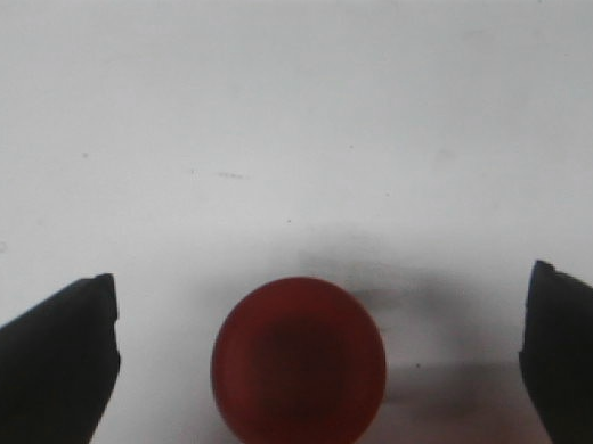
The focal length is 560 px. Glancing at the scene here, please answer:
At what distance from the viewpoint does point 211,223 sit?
0.684ft

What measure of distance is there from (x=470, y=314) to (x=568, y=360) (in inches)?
4.27

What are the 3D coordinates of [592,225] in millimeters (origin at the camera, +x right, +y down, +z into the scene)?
(110, 1, 206)

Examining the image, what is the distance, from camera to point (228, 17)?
0.735 feet

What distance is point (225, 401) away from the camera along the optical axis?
0.124m

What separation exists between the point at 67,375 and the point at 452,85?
177 millimetres

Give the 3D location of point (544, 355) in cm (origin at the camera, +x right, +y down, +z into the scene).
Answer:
(4.4, 2.4, 10.1)

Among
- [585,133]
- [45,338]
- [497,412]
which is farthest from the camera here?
[585,133]

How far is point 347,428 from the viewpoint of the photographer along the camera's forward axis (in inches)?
4.84

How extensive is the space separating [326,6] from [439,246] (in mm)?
108

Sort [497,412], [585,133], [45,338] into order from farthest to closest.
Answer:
[585,133] → [497,412] → [45,338]

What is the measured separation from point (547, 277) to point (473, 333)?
0.103 metres

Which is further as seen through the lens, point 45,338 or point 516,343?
point 516,343

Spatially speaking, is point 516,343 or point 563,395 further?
point 516,343

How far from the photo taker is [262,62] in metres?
0.220

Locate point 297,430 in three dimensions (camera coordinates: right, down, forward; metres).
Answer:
(0.000, 0.044, 0.122)

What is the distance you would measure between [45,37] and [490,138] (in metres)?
0.180

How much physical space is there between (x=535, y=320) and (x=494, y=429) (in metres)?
0.101

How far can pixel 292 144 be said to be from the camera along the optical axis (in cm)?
21.4

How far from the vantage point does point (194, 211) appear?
0.210 metres

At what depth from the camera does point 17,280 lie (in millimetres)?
206

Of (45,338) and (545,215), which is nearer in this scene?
(45,338)

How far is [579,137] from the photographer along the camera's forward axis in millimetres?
213
